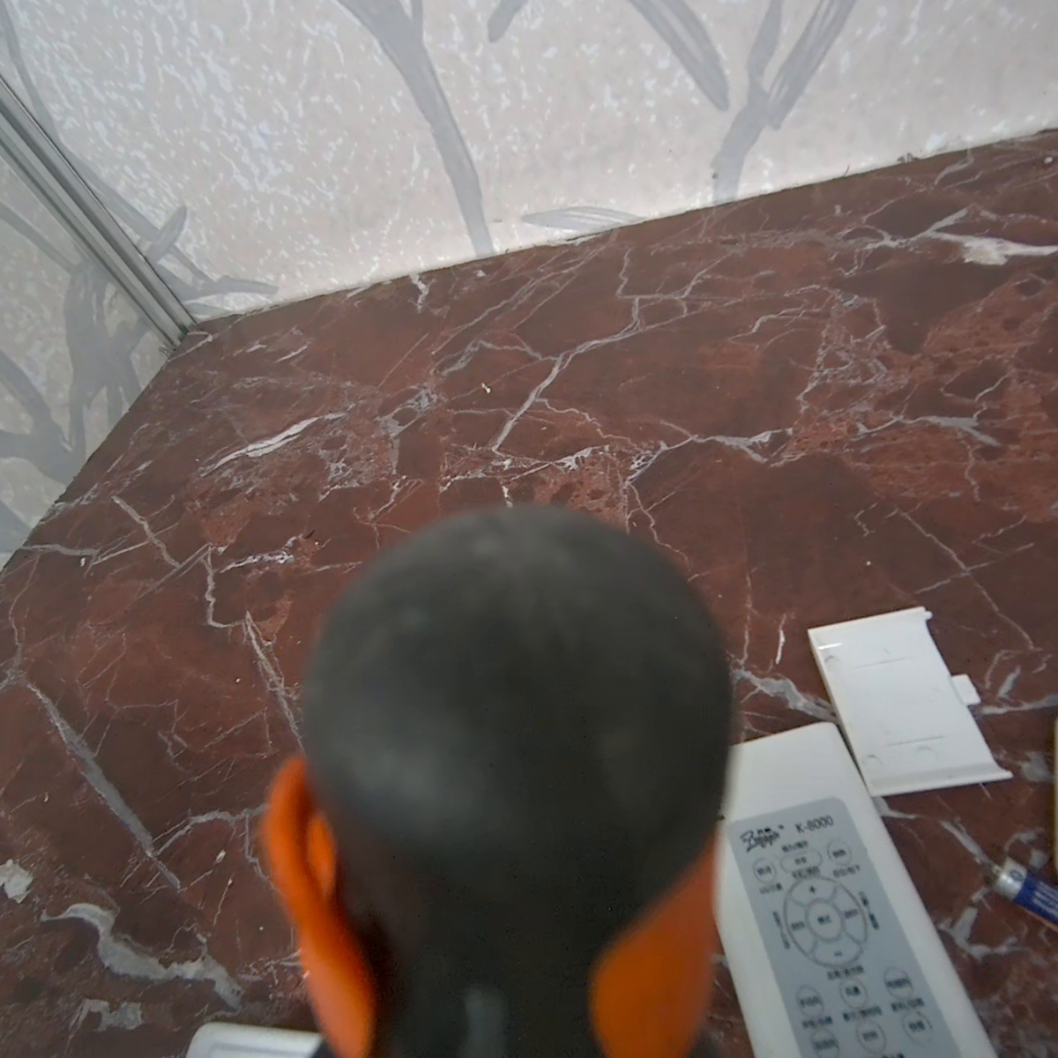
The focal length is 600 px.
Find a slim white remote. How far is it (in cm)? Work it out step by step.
Position in the image: (844, 975)
Edges: (729, 967), (910, 880)
Size in the image = sqrt((910 - 729)^2 + (967 - 880)^2) = 201 px
Actual size: about 5.5 cm
Distance from the camera = focal length * actual size / size in the image = 600 * 5.5 / 201 = 16.4 cm
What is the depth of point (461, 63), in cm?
43.5
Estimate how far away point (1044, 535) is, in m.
0.220
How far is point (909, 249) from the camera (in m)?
0.329
